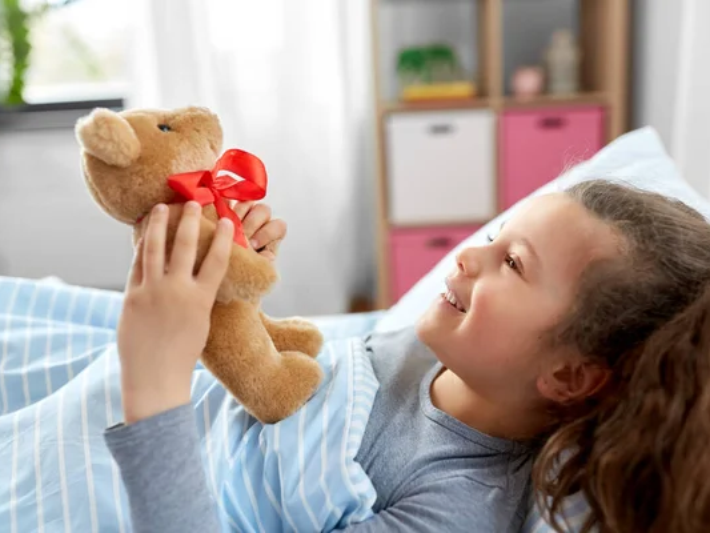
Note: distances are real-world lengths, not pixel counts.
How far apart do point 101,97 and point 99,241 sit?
548 millimetres

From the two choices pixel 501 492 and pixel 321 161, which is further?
pixel 321 161

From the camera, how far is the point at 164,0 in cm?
230

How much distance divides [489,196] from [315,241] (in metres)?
0.58

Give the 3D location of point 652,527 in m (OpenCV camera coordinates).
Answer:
(0.26, 0.22, 0.69)

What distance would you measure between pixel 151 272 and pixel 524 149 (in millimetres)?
1814

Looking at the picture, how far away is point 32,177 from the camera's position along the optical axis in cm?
266

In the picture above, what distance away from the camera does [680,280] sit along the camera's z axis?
0.78 metres

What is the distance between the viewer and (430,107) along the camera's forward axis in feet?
7.56

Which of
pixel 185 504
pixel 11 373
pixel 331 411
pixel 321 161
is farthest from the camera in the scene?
pixel 321 161

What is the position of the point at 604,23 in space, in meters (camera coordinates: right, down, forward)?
(0.74, -0.73, 2.38)

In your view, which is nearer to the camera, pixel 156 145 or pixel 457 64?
pixel 156 145

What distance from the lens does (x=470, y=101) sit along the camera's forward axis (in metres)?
2.31

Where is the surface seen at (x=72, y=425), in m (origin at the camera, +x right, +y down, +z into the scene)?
(-0.32, 0.18, 0.89)

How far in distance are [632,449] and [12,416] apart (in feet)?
2.26

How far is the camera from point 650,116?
235cm

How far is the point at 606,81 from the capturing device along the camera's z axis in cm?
237

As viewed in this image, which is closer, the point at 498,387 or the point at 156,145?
the point at 156,145

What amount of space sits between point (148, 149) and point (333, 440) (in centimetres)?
35

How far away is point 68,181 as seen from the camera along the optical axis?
8.75ft

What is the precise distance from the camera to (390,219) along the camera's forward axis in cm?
240

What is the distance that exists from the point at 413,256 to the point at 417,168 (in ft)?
0.88

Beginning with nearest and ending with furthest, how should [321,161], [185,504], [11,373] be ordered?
[185,504], [11,373], [321,161]
